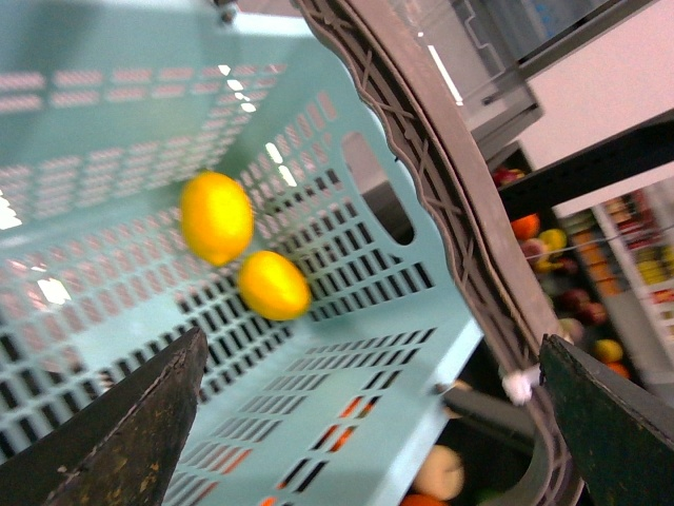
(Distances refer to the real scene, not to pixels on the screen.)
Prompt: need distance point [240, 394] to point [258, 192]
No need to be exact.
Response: approx. 20 cm

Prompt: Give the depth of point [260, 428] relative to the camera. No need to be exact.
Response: approx. 32 cm

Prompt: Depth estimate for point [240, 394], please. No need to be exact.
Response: approx. 38 cm

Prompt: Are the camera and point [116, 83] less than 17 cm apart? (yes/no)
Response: no

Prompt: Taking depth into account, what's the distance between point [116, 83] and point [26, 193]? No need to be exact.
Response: approx. 11 cm

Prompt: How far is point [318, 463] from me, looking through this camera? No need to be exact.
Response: approx. 25 cm

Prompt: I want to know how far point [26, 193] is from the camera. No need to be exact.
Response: approx. 28 cm

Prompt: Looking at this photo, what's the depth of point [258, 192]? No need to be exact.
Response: approx. 45 cm

